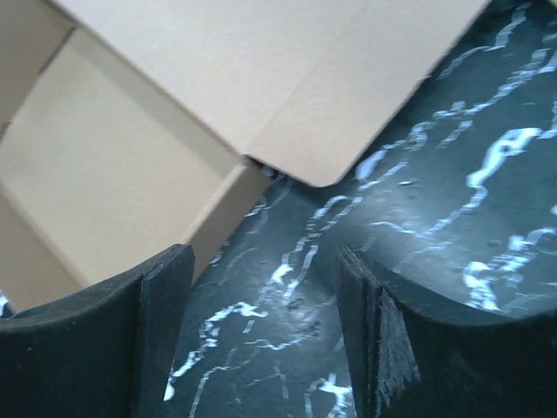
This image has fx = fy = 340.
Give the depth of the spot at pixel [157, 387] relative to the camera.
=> 10.6 cm
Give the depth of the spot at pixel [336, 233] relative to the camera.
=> 24.7 cm
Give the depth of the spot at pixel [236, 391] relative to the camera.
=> 25.7 cm
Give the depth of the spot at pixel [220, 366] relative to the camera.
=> 26.2 cm
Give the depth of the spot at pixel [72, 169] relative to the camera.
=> 31.2 cm
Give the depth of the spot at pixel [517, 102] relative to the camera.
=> 22.2 cm
